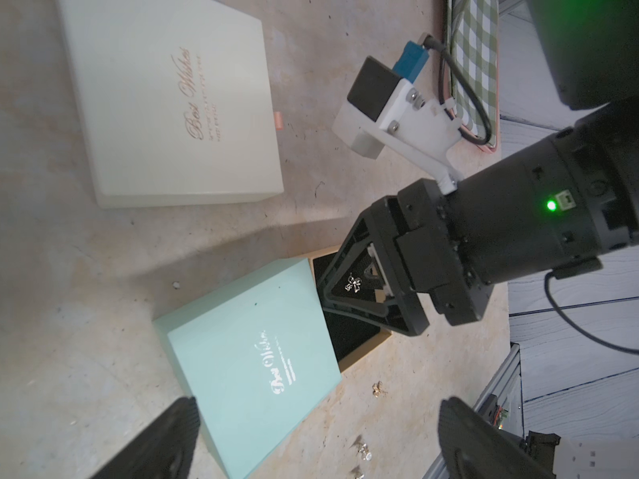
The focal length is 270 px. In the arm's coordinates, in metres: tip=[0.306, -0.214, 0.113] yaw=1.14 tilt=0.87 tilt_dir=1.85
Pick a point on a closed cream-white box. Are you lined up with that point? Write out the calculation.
Closed cream-white box: pixel (166, 104)
Where the gripper would land if lowered straight down: (231, 360)
Error right in the image ≈ -0.033 m
Error up in the image ≈ 0.118 m
Image right, in the arm's axes = (cos(yaw), sin(yaw)) = (cos(1.14), sin(1.14)) = (0.418, 0.909)
Image up, in the arm's axes = (-sin(yaw), cos(yaw)) = (-0.909, 0.418)
Move = error right × image right + error up × image up = -0.033 × (0.418, 0.909) + 0.118 × (-0.909, 0.418) = (-0.121, 0.019) m
New position = tip + move = (0.306, -0.214) + (-0.121, 0.019) = (0.185, -0.195) m
Length of the move = √((-0.121)² + 0.019²) = 0.122 m
Lined up (within 0.02 m)? 0.122 ≥ 0.02, so no
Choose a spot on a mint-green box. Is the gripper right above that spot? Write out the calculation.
Mint-green box: pixel (250, 344)
Where the gripper would land if lowered straight down: (231, 360)
Error right in the image ≈ 0.011 m
Error up in the image ≈ 0.006 m
Image right, in the arm's axes = (cos(yaw), sin(yaw)) = (cos(1.14), sin(1.14)) = (0.418, 0.909)
Image up, in the arm's axes = (-sin(yaw), cos(yaw)) = (-0.909, 0.418)
Move = error right × image right + error up × image up = 0.011 × (0.418, 0.909) + 0.006 × (-0.909, 0.418) = (-0.001, 0.013) m
New position = tip + move = (0.306, -0.214) + (-0.001, 0.013) = (0.305, -0.201) m
Length of the move = √((-0.001)² + 0.013²) = 0.013 m
Lined up (within 0.02 m)? 0.013 < 0.02, so yes
